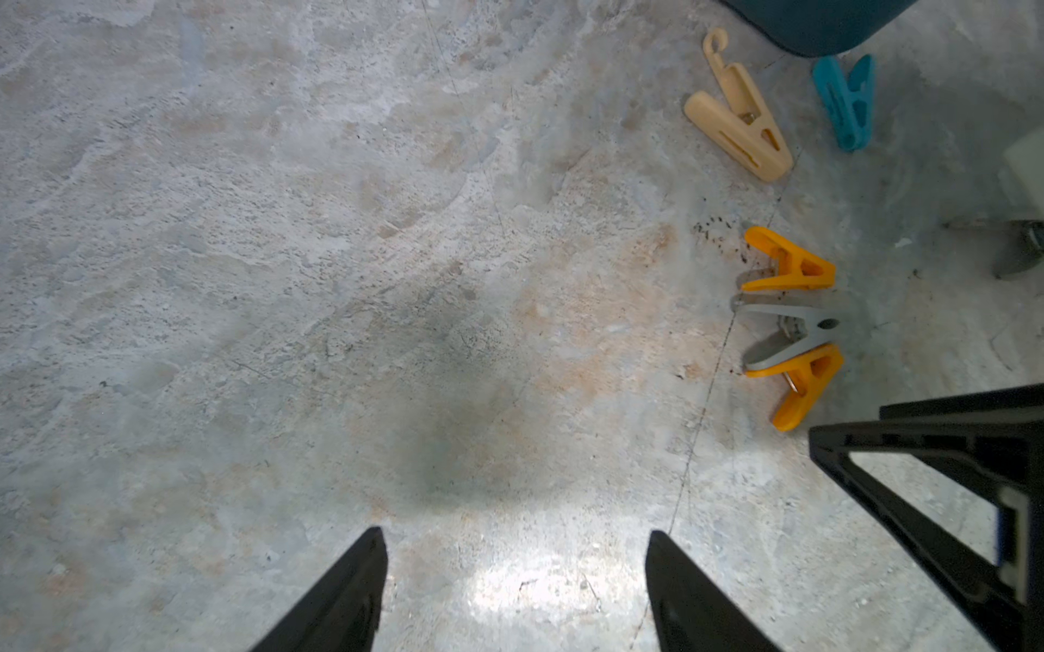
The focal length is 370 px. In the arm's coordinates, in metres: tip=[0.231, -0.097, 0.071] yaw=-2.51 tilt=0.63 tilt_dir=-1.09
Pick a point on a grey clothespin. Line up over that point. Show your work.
Grey clothespin: pixel (806, 324)
Going straight down, the gripper lands at: (499, 479)
Error right in the picture ≈ 0.143 m
Error up in the picture ≈ 0.064 m
Picture right, in the arm's axes = (cos(yaw), sin(yaw)) = (cos(-2.51), sin(-2.51)) = (-0.807, -0.590)
Picture up, in the arm's axes = (-sin(yaw), cos(yaw)) = (0.590, -0.807)
Move = error right × picture right + error up × picture up = 0.143 × (-0.807, -0.590) + 0.064 × (0.590, -0.807) = (-0.078, -0.136) m
Goal = tip + move = (0.231, -0.097) + (-0.078, -0.136) = (0.153, -0.233) m
Distance to move = √((-0.078)² + (-0.136)²) = 0.157 m
Lined up before moving (within 0.02 m)? 0.157 ≥ 0.02, so no
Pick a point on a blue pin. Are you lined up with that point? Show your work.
Blue pin: pixel (846, 96)
Going straight down, the gripper lands at: (499, 479)
Error right in the picture ≈ 0.181 m
Error up in the picture ≈ 0.178 m
Picture right, in the arm's axes = (cos(yaw), sin(yaw)) = (cos(-2.51), sin(-2.51)) = (-0.807, -0.590)
Picture up, in the arm's axes = (-sin(yaw), cos(yaw)) = (0.590, -0.807)
Move = error right × picture right + error up × picture up = 0.181 × (-0.807, -0.590) + 0.178 × (0.590, -0.807) = (-0.041, -0.250) m
Goal = tip + move = (0.231, -0.097) + (-0.041, -0.250) = (0.190, -0.347) m
Distance to move = √((-0.041)² + (-0.250)²) = 0.253 m
Lined up (within 0.02 m)? 0.253 ≥ 0.02, so no
